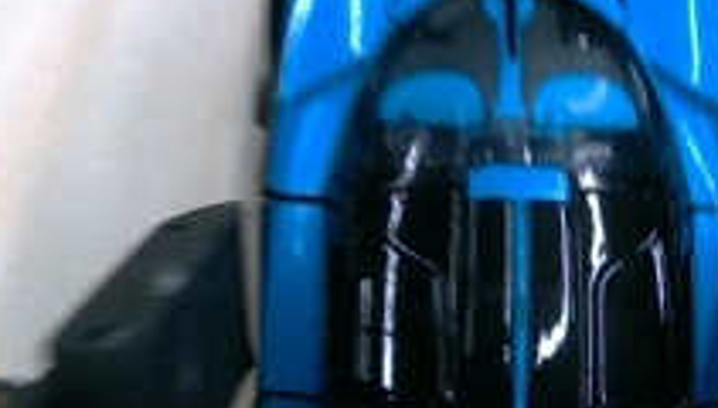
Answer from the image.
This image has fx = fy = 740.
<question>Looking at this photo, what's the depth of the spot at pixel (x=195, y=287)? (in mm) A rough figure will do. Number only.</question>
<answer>75</answer>
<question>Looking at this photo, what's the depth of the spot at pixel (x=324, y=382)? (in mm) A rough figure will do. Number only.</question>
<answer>80</answer>
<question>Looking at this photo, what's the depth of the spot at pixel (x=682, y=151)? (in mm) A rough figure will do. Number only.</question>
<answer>80</answer>
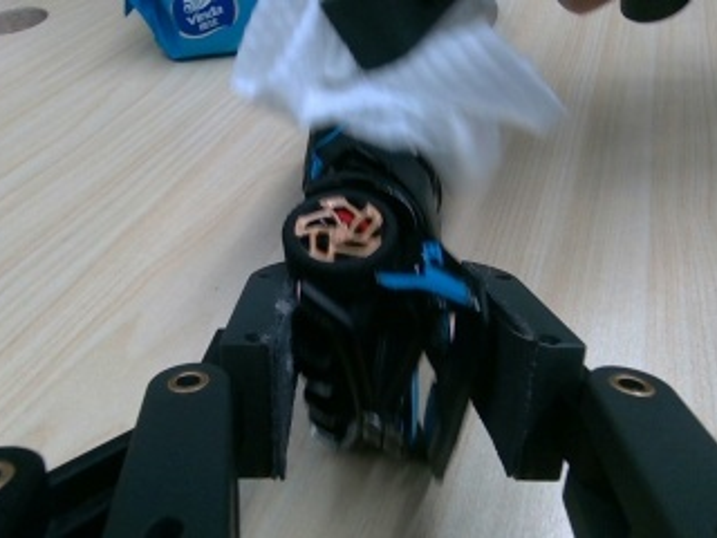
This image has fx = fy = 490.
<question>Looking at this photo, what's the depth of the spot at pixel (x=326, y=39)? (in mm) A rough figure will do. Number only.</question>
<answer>115</answer>
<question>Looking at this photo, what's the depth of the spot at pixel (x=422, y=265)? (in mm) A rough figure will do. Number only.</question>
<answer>85</answer>
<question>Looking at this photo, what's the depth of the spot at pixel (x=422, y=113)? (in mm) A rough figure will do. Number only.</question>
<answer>118</answer>
